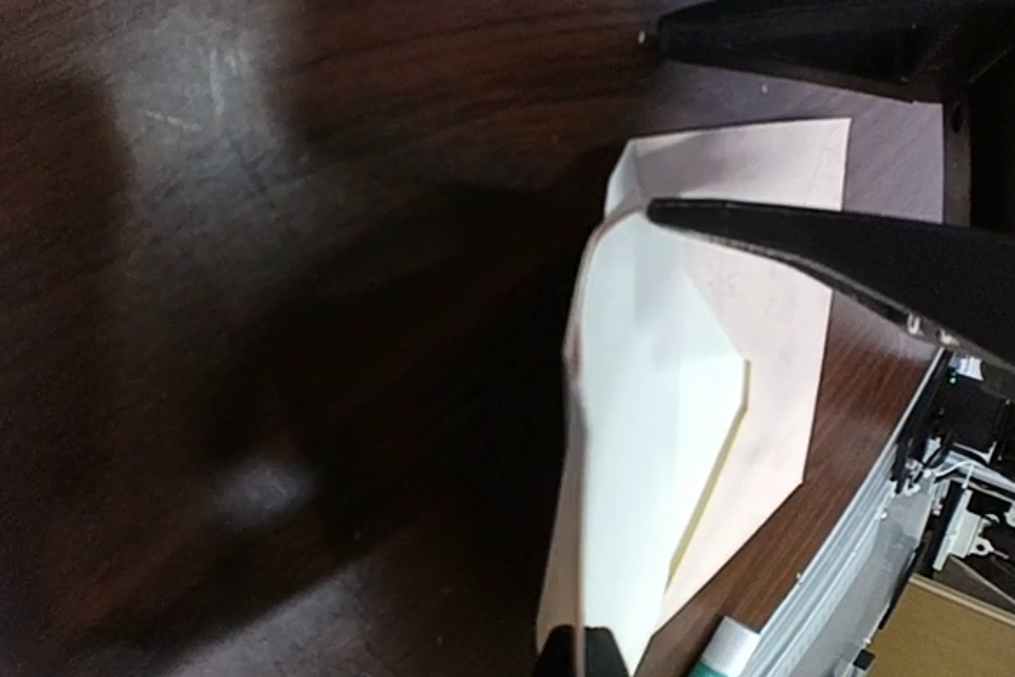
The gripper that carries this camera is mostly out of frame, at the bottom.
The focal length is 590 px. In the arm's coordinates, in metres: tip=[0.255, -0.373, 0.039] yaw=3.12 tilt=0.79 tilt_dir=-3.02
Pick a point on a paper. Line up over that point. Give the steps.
Paper: at (693, 347)
Where the gripper would land: (462, 559)
Error right in the picture: about 0.072 m
Error up in the picture: about 0.031 m
Picture right, in the arm's axes = (cos(yaw), sin(yaw)) = (cos(3.12), sin(3.12)) = (-1.000, 0.022)
Picture up, in the arm's axes = (-sin(yaw), cos(yaw)) = (-0.022, -1.000)
Move = error right * picture right + error up * picture up = 0.072 * (-1.000, 0.022) + 0.031 * (-0.022, -1.000) = (-0.073, -0.029) m
Target = tip + move = (0.255, -0.373) + (-0.073, -0.029) = (0.182, -0.402) m
Distance to move = sqrt((-0.073)^2 + (-0.029)^2) = 0.079 m
Lined up to begin with (within 0.02 m)? 0.079 >= 0.02, so no
